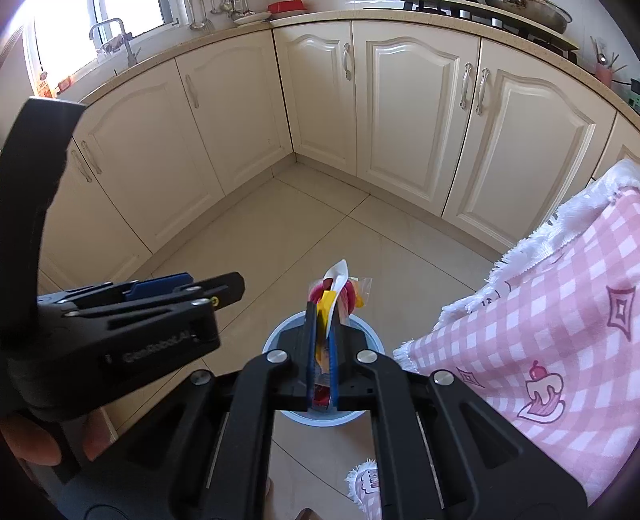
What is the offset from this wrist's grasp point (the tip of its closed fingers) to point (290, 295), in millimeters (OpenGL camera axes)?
(-109, -128, -704)

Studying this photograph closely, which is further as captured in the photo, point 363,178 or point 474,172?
point 363,178

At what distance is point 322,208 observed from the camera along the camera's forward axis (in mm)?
1075

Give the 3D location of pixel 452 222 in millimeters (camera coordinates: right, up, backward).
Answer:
(493, 94, -840)

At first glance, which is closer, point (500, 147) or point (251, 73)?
point (500, 147)

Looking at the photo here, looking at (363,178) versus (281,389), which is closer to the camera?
(281,389)

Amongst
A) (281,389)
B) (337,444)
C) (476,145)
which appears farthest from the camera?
(476,145)

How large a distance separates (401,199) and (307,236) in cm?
41.5

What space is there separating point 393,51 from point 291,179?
814 millimetres

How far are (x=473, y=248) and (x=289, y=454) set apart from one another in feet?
3.123

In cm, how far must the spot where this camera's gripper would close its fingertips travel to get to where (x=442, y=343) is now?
15.8

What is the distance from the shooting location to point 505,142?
1.646 ft

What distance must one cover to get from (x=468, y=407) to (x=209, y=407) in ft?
0.233

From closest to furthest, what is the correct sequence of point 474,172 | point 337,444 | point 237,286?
1. point 237,286
2. point 337,444
3. point 474,172

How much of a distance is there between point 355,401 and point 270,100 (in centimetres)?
117.4

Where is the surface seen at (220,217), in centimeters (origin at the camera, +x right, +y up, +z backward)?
(-48.2, 14.1, -110.6)

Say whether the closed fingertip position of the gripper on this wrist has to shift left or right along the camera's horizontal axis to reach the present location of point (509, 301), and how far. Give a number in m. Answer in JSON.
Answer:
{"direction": "right", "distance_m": 0.138}

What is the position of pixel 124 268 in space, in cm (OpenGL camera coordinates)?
(-83.1, -9.0, -79.5)

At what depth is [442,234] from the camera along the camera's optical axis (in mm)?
917

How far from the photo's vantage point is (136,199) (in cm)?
72.2

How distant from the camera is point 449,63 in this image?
462 mm

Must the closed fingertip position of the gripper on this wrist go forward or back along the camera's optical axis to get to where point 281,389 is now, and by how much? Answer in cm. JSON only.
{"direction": "back", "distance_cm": 6.4}

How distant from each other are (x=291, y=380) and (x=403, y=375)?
3.5cm

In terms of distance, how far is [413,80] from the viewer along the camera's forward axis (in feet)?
1.902

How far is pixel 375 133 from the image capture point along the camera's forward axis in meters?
0.826

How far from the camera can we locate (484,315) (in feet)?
0.539

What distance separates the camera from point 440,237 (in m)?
0.909
